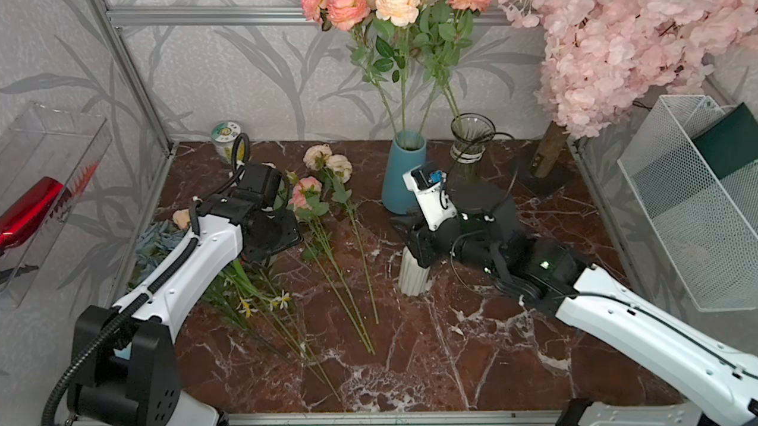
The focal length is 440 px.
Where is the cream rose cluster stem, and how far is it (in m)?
(403, 6), 0.716 m
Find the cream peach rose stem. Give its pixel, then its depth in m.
(444, 46), 0.857 m
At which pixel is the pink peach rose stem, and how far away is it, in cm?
(324, 2), 80.0 cm
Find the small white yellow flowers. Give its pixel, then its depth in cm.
(243, 308), 85.4 cm
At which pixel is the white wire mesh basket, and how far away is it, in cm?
(711, 195), 67.7 cm
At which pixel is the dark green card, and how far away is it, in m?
(738, 138), 0.741 m
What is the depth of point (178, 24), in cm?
99.3
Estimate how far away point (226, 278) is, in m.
0.865
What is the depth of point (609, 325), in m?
0.463
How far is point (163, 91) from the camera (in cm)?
112.9
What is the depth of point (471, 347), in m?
0.876
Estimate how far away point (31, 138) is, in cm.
77.3
